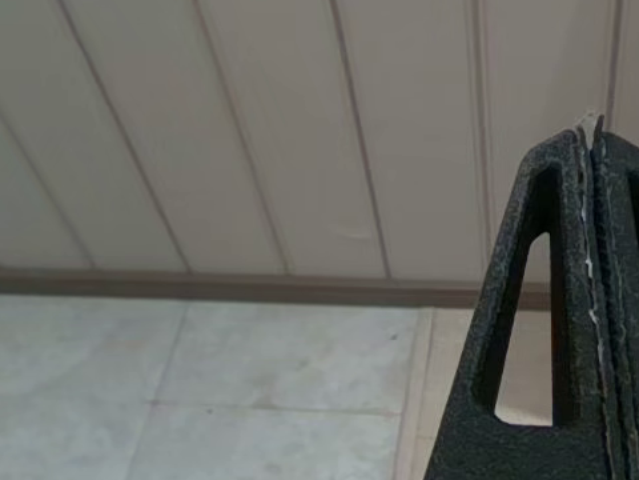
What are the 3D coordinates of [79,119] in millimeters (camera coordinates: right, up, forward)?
(-223, 118, 905)

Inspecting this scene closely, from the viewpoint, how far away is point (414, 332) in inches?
40.17

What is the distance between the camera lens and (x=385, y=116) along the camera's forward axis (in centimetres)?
82.7

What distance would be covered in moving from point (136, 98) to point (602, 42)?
1.436ft

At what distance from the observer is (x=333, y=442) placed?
0.952 metres

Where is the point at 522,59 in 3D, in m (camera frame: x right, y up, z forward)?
(0.177, 0.158, 0.738)

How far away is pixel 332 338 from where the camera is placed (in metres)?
1.034

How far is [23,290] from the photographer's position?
114.1cm

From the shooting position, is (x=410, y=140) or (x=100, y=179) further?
(x=100, y=179)

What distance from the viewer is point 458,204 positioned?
90.2 centimetres

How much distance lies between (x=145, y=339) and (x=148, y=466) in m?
0.154

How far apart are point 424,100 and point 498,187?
0.471 feet

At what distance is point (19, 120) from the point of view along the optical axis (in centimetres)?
92.1

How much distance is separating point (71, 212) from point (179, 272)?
0.446ft

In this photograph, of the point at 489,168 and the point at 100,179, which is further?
the point at 100,179

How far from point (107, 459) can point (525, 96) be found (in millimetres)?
580

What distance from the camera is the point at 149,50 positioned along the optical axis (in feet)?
2.680

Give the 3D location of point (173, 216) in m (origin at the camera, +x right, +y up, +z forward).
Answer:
(-0.149, 0.027, 0.998)

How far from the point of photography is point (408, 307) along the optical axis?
1045mm

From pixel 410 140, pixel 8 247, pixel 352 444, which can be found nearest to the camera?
pixel 410 140

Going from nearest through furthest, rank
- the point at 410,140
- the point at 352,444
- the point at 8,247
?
the point at 410,140, the point at 352,444, the point at 8,247

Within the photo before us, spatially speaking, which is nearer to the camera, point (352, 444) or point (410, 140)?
point (410, 140)

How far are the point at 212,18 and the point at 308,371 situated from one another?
41.9 centimetres
